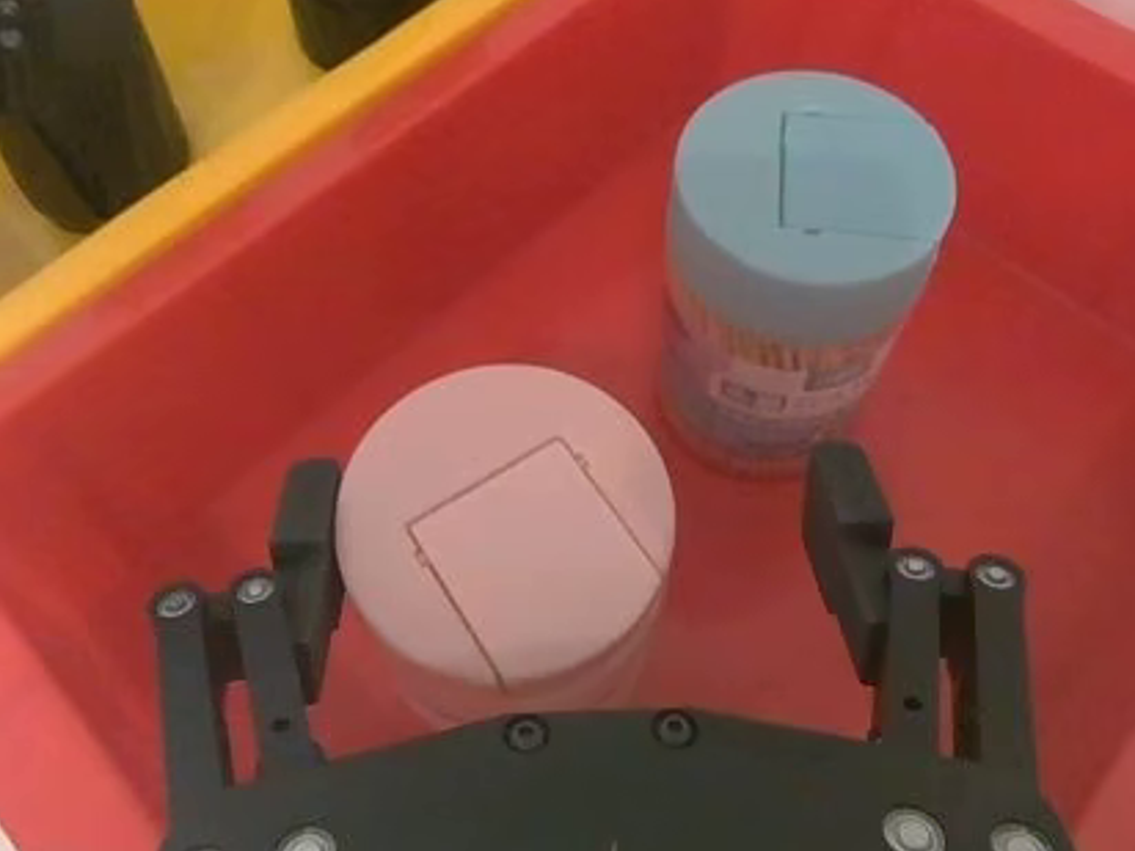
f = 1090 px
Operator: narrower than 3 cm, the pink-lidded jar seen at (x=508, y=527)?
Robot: no
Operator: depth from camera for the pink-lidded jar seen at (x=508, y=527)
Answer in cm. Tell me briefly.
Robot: The range from the camera to the pink-lidded jar seen at (x=508, y=527) is 15.0 cm.
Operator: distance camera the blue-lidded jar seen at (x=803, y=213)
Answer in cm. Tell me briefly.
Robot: The blue-lidded jar seen at (x=803, y=213) appears at a camera distance of 17.9 cm.
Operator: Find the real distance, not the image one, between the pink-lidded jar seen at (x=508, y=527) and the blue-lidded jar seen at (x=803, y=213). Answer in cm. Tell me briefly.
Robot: The pink-lidded jar seen at (x=508, y=527) and the blue-lidded jar seen at (x=803, y=213) are 7.2 cm apart.
